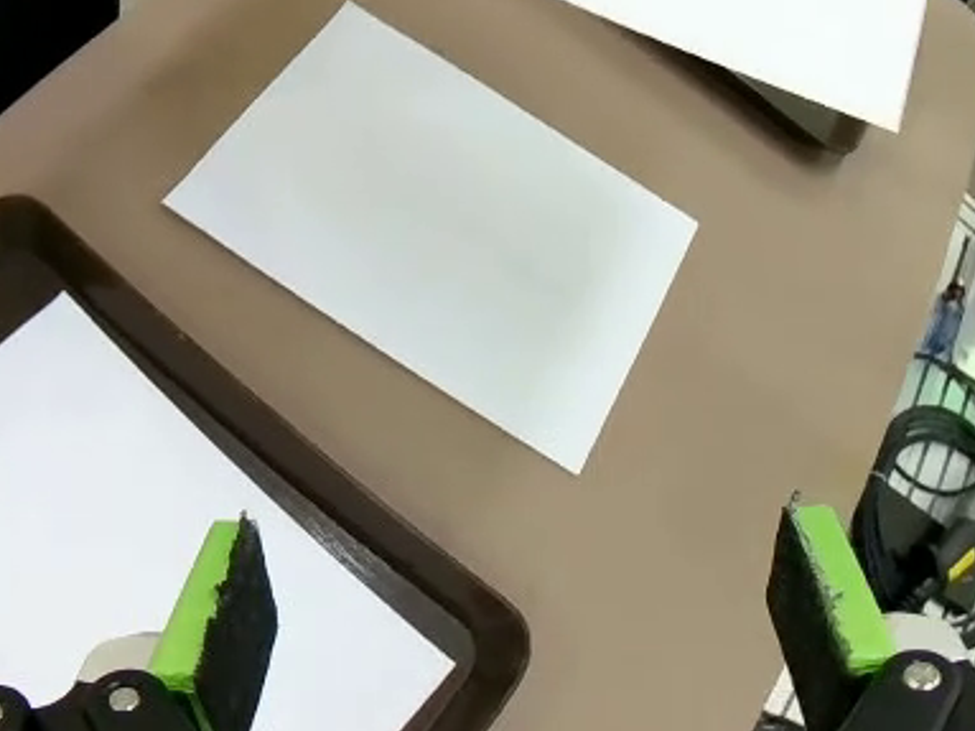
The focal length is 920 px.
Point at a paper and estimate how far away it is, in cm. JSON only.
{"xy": [474, 243], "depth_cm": 58.5}
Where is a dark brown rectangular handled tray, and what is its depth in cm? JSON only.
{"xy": [8, 261], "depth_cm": 47.5}
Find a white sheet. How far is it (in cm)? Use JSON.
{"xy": [26, 528], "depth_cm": 42.0}
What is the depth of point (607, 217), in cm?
62.8
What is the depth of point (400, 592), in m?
0.47
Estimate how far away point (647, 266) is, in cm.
62.2
